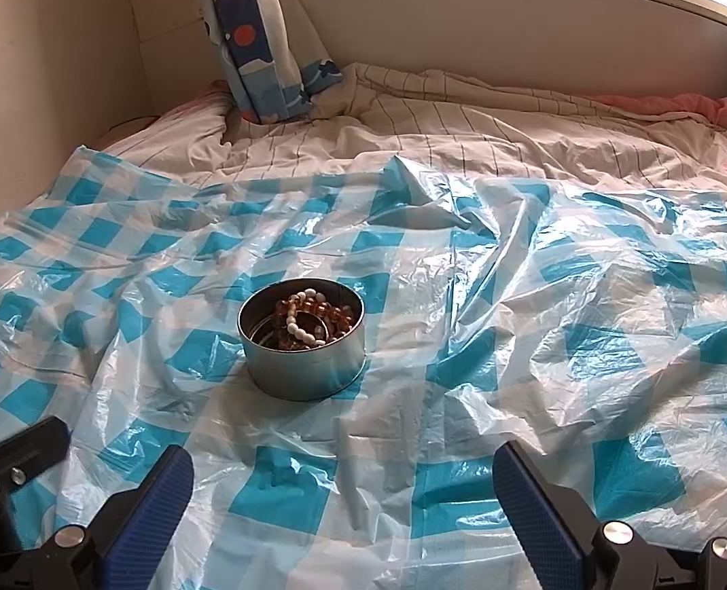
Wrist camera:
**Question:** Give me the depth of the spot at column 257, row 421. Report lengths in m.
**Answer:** 0.277

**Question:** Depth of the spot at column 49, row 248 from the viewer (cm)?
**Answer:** 50.5

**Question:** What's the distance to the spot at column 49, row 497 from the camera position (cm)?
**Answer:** 20.8

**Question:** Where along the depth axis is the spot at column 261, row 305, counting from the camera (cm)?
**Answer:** 34.5

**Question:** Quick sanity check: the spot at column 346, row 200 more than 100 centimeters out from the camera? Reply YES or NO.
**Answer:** NO.

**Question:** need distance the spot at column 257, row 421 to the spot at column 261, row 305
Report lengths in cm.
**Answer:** 10.5

